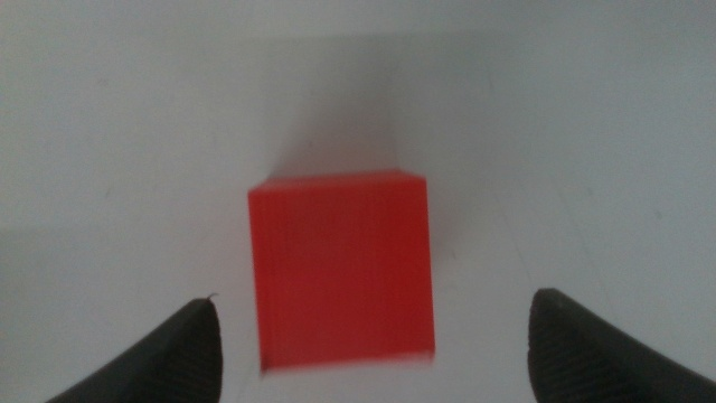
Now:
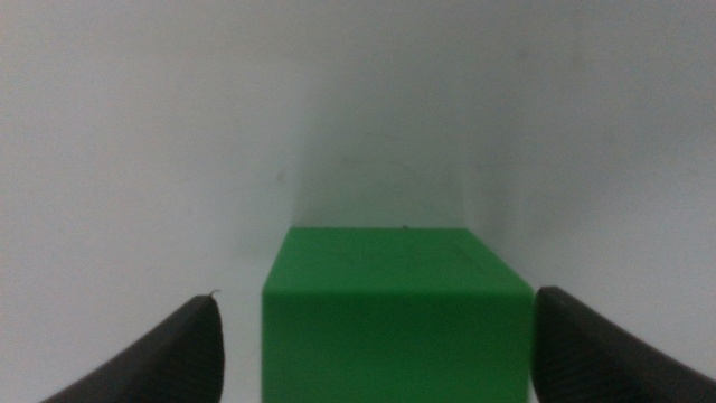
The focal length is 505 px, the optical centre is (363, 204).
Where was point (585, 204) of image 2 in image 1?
[26, 357]
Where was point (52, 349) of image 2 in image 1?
out of view
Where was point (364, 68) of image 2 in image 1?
out of view
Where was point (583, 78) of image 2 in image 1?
[6, 262]
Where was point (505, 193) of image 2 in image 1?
out of view
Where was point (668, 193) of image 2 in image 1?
[93, 344]
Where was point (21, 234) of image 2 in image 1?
out of view
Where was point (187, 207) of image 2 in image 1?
out of view
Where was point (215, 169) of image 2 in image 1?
out of view
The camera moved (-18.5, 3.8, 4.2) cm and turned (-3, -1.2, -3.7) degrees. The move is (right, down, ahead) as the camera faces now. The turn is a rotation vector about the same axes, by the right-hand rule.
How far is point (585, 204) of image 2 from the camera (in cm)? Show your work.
Same point in image 1: (26, 357)
Lens distortion: small
Corrected for the turn = (26, 357) rotated by (3, 1.2, 3.7) degrees = (37, 306)
Disparity in x = 37 - 585 = -548 px
Pixels from centre = 37 - 363 = -326 px
Depth = (focal length * move right - pixels from centre * move ahead) / disparity = (505 * (-18.5) - (-326) * 4.2) / (-548) = (-9342.5 - (-1369.2)) / (-548) = -7973.3 / (-548) = 14.5 cm
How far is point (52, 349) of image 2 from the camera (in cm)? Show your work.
Same point in image 1: out of view, so can't triangulate
Depth by eye ≈ 14.6 cm
